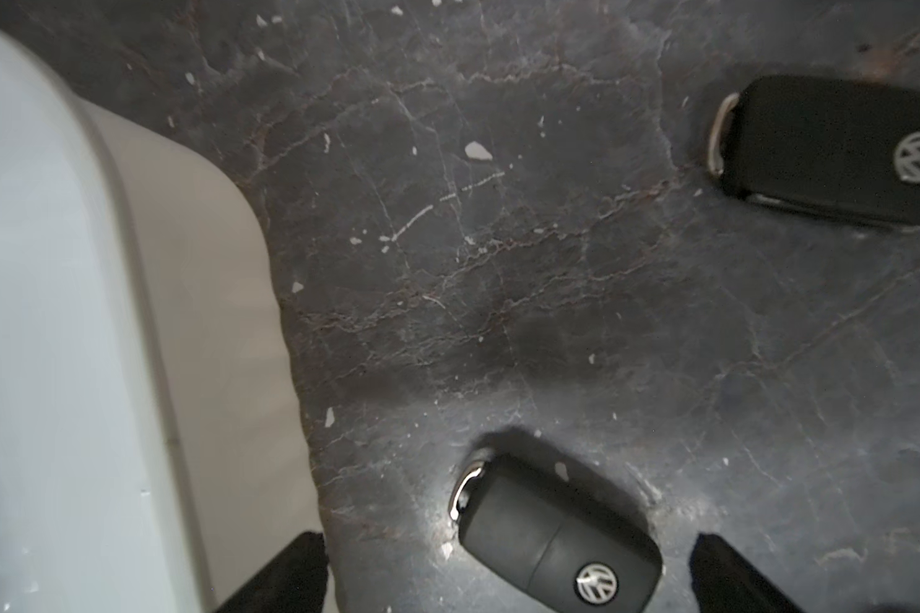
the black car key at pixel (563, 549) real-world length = 7.0 centimetres.
